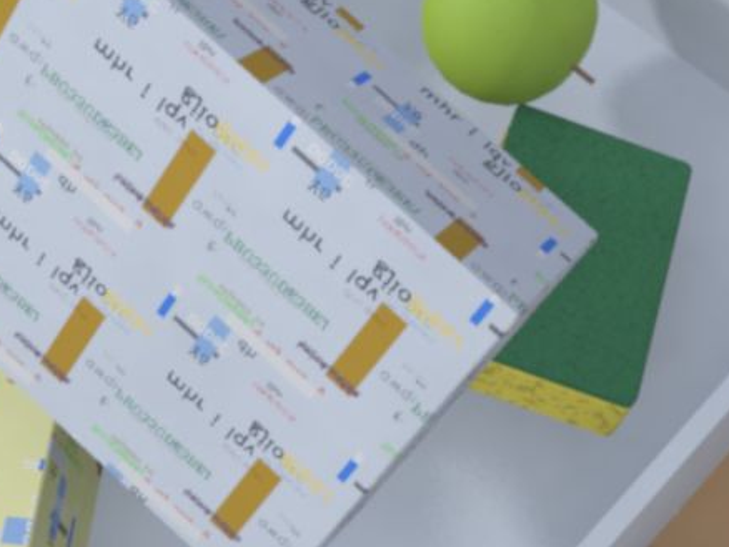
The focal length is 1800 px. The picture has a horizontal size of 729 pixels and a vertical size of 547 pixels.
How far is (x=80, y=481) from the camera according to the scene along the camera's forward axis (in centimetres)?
63.8

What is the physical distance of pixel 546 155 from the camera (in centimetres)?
66.1

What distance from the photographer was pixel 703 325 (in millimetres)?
675

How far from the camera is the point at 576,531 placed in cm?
64.6

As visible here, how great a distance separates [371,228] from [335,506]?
0.092m

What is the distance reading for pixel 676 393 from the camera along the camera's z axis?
66.5 cm

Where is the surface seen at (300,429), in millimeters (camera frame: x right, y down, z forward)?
(-19, 46, 526)

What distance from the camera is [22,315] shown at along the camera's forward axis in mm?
560

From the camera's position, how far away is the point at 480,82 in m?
0.652

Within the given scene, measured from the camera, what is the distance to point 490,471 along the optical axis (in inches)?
25.87

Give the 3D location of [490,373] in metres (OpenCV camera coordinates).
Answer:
(0.044, 0.035, 0.626)

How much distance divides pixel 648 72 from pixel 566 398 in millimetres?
164
